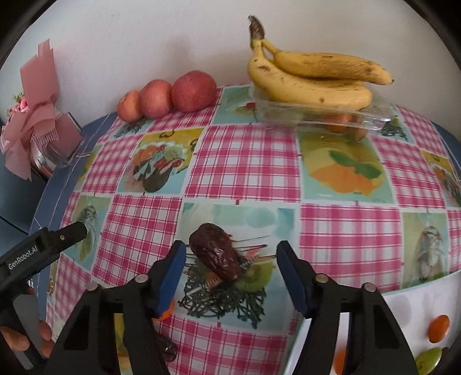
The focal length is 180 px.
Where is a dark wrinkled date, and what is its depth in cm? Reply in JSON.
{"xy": [210, 244], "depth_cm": 13.6}
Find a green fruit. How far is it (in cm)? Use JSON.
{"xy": [258, 275], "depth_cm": 14.4}
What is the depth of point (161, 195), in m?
0.201
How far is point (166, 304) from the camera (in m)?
0.072
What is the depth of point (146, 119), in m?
0.309
